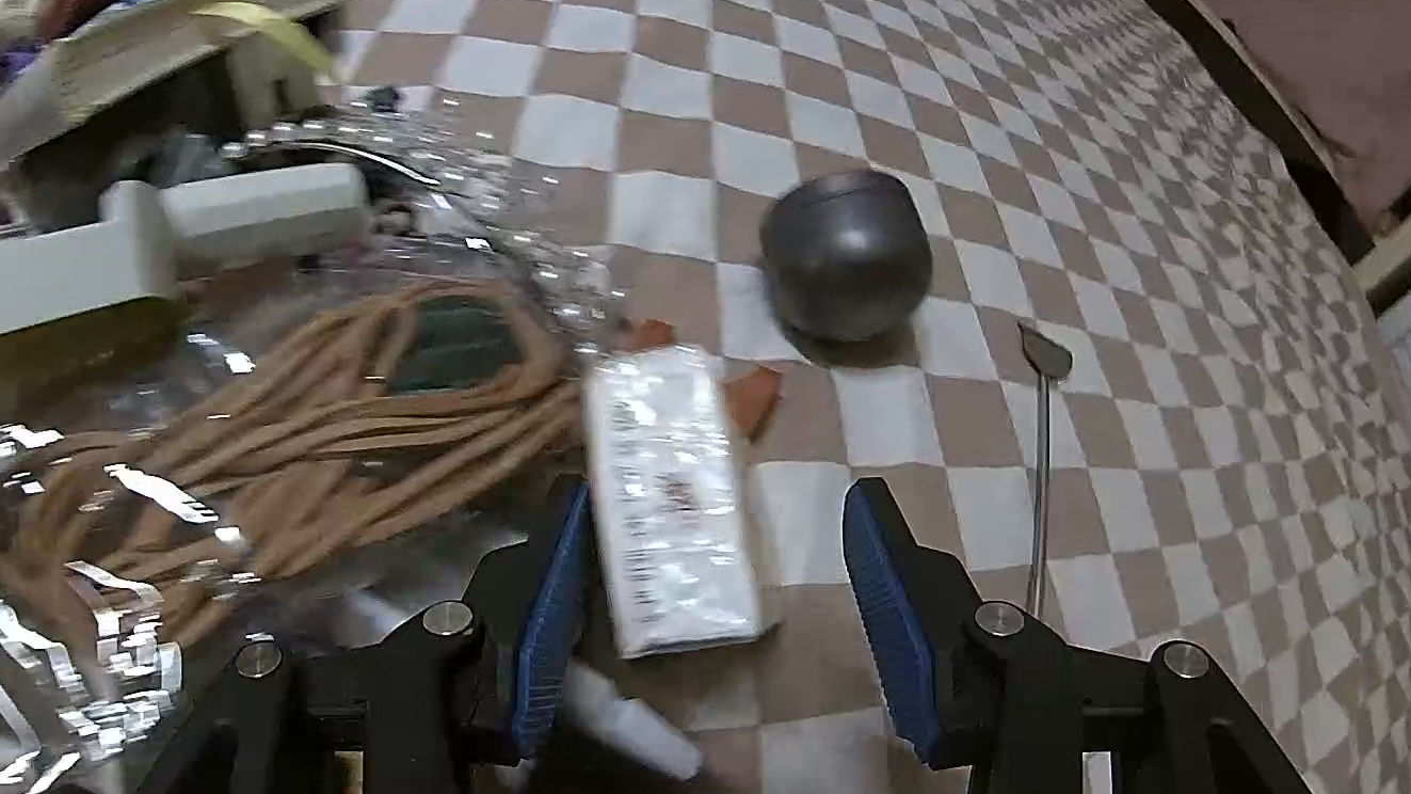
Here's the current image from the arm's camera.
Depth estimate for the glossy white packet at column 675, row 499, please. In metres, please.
0.105 m
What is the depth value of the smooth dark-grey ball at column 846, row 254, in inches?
7.7 in
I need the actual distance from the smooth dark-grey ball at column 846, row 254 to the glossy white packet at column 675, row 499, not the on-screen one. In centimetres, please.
11.4 cm
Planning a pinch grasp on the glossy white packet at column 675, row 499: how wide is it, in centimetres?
2.6 cm
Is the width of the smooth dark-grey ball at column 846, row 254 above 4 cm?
Yes
